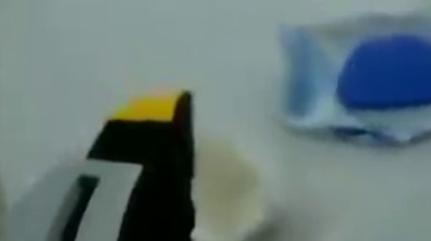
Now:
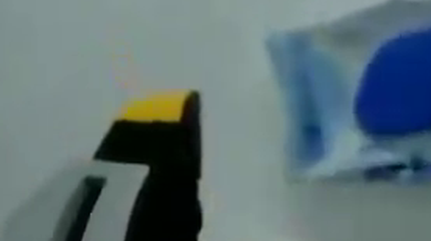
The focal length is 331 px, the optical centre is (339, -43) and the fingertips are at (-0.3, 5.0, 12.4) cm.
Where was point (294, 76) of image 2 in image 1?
[295, 58]
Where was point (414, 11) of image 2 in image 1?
[390, 22]
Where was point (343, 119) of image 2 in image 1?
[326, 93]
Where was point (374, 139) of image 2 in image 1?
[347, 109]
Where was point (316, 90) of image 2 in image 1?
[309, 70]
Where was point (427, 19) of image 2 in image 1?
[399, 28]
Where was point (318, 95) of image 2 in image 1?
[310, 73]
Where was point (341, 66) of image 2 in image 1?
[329, 55]
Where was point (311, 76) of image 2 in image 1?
[307, 60]
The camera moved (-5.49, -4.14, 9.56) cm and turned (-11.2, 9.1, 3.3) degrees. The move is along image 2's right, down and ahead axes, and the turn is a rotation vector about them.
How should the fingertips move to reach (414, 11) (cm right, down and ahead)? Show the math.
In image 1: (390, 22)
Lens distortion: small
Without the rotation = (390, 22) rotated by (11.2, -9.1, -3.3) degrees = (338, -45)
Disparity in x = 338 − 414 = -76 px
Pixels from centre = 338 − 339 = -1 px
Depth = (focal length × move right − pixels from centre × move ahead) / disparity = (331 × (-5.49) − (-1) × 9.56) / (-76) = (-1817.19 − (-9.56)) / (-76) = -1807.63 / (-76) = 23.8 cm
Right of the camera ≈ 5.5 cm
Down from the camera ≈ 4.0 cm
From the fingertips = (right, down, depth) − fingertips = (5.5, 4.0, 23.8) − (-0.3, 5.0, 12.4) = (5.8, -1.0, 11.4) cm
Between the fingers? no
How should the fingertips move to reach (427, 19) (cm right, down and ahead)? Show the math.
In image 1: (399, 28)
Lens distortion: small
Without the rotation = (399, 28) rotated by (11.2, -9.1, -3.3) degrees = (347, -40)
Disparity in x = 347 − 427 = -80 px
Pixels from centre = 347 − 339 = 8 px
Depth = (focal length × move right − pixels from centre × move ahead) / disparity = (331 × (-5.49) − 8 × 9.56) / (-80) = (-1817.19 − 76.48) / (-80) = -1893.67 / (-80) = 23.7 cm
Right of the camera ≈ 6.5 cm
Down from the camera ≈ 4.6 cm
From the fingertips = (right, down, depth) − fingertips = (6.5, 4.6, 23.7) − (-0.3, 5.0, 12.4) = (6.8, -0.4, 11.3) cm
Between the fingers? no
